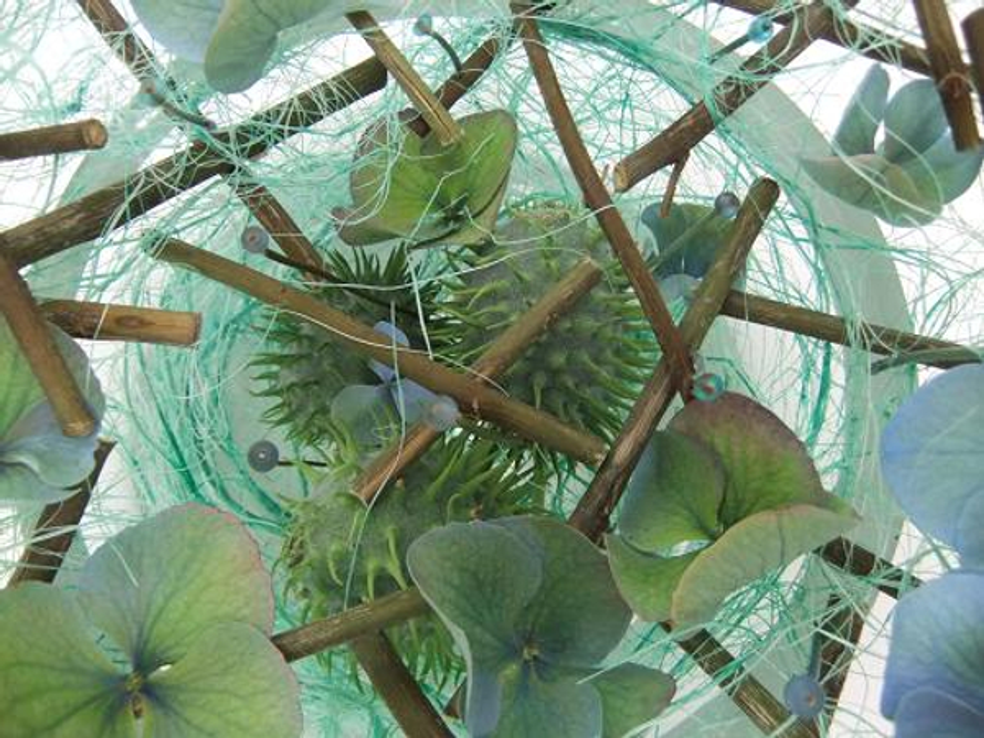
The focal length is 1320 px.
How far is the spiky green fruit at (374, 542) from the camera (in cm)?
19.1
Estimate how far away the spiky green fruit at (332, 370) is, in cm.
24.3
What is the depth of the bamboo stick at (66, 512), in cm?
19.2
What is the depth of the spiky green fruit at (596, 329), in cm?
21.9
